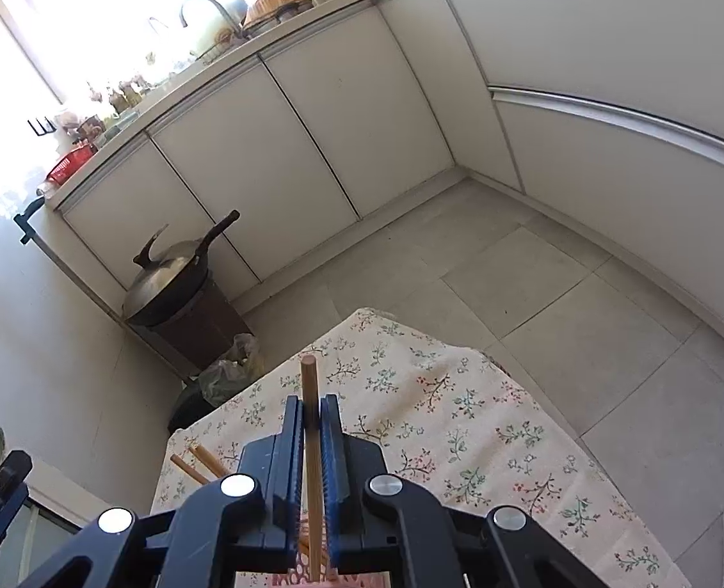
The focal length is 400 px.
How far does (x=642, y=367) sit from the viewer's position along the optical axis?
0.61m

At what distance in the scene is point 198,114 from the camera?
1.00 metres

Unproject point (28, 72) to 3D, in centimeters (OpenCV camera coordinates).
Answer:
(-142.9, -103.6, 106.4)

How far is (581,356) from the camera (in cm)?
70.0

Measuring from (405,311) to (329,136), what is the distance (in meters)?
0.59

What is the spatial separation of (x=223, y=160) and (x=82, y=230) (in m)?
0.53

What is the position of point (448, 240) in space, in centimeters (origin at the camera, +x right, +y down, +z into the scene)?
(26.7, -16.3, 118.9)

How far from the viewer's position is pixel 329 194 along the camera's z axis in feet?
4.16

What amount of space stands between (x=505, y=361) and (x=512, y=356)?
21mm

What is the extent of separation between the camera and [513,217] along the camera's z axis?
111.9 centimetres

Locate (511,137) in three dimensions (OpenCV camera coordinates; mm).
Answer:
(390, -398, 906)

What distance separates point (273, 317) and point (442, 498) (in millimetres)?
1025

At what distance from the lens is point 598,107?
0.55 meters

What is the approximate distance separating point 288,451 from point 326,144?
1.21 meters

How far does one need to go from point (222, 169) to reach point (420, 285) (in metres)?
0.68

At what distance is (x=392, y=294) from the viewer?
1126mm

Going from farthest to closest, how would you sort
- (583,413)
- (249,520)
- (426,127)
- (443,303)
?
(426,127) → (443,303) → (583,413) → (249,520)

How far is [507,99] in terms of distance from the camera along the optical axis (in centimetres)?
80.5

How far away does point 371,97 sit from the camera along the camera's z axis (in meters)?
1.14

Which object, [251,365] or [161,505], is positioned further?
[251,365]

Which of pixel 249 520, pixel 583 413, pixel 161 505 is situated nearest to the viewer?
pixel 249 520

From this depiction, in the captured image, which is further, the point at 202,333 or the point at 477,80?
the point at 202,333

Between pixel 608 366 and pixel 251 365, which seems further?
pixel 251 365
